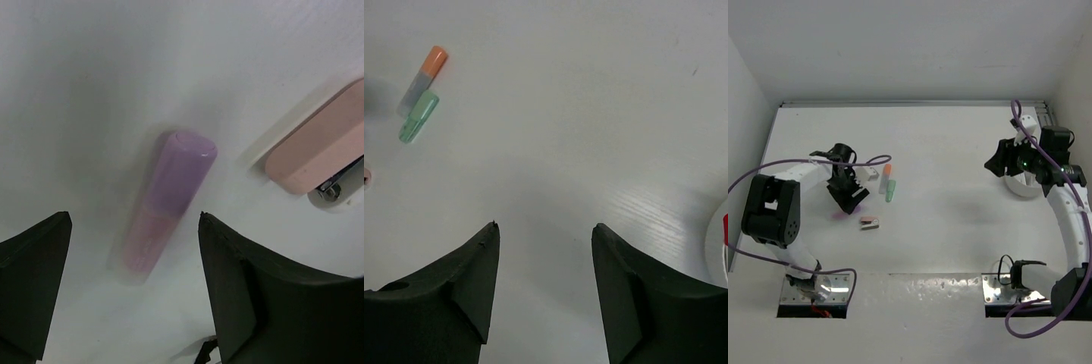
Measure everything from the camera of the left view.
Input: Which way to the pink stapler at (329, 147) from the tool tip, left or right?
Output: right
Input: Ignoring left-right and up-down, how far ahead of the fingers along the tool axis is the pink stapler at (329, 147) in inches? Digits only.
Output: 0.4
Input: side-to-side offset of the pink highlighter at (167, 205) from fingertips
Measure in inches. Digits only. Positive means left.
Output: -0.7
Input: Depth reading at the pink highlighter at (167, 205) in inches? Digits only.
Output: 5.8
